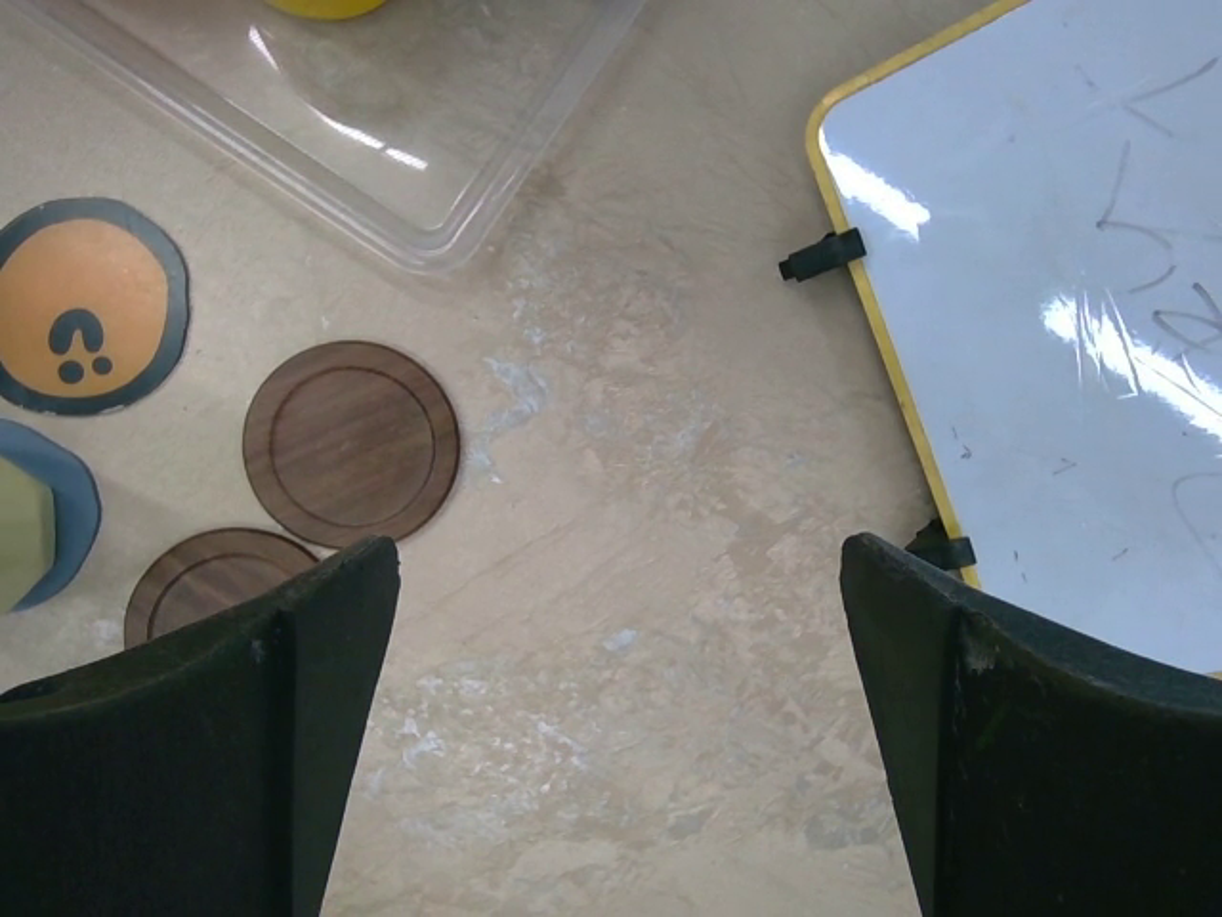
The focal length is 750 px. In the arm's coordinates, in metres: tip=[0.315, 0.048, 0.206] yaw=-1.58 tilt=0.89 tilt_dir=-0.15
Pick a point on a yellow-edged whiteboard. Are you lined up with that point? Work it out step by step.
Yellow-edged whiteboard: pixel (1070, 287)
Going straight down, the gripper lands at: (552, 496)
Offset right in the image ≈ 0.208 m
Offset up in the image ≈ 0.086 m
Image right, in the arm's axes = (cos(yaw), sin(yaw)) = (cos(-1.58), sin(-1.58)) = (-0.009, -1.000)
Image up, in the arm's axes = (-sin(yaw), cos(yaw)) = (1.000, -0.009)
Move = offset right * image right + offset up * image up = 0.208 * (-0.009, -1.000) + 0.086 * (1.000, -0.009) = (0.084, -0.209) m
New position = tip + move = (0.315, 0.048) + (0.084, -0.209) = (0.399, -0.161) m
Length of the move = sqrt(0.084^2 + (-0.209)^2) = 0.225 m
Lined up (within 0.02 m)? 0.225 >= 0.02, so no
